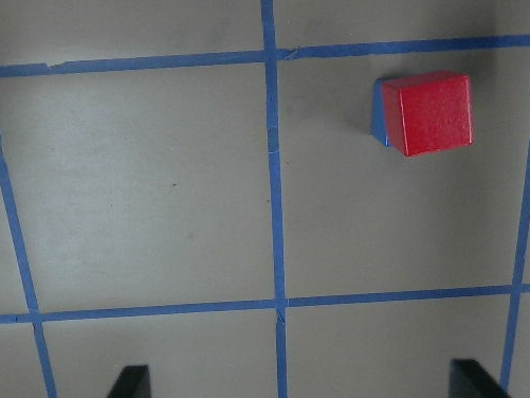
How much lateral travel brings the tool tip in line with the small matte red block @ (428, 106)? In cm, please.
Right by 10.4 centimeters
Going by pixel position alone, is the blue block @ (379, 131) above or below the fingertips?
Above
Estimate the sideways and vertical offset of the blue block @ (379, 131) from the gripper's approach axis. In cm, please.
Right by 8.7 centimeters, then up by 8.3 centimeters
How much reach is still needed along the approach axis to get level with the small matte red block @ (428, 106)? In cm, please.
19.3 centimeters
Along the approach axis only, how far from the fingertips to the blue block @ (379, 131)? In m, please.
0.266 meters
